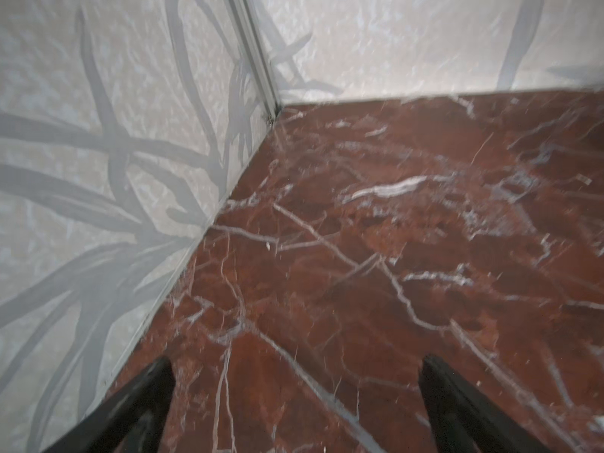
Is the point at (534, 224) or the point at (261, 76) the nearer one?
Answer:
the point at (534, 224)
Depth reading at the point at (500, 371)? Roughly is fine. Don't use digits.
Answer:
eighteen centimetres
Depth of the point at (1, 316) from the viewer? Roughly is fine. Don't use digits.
Answer:
twenty-two centimetres
which is nearer, the point at (249, 269) or the point at (331, 365)
Answer:
the point at (331, 365)
I'm wondering how far the point at (249, 269) is from the point at (1, 316). Roughly is fine. Don't use digits.
Answer:
twenty-two centimetres
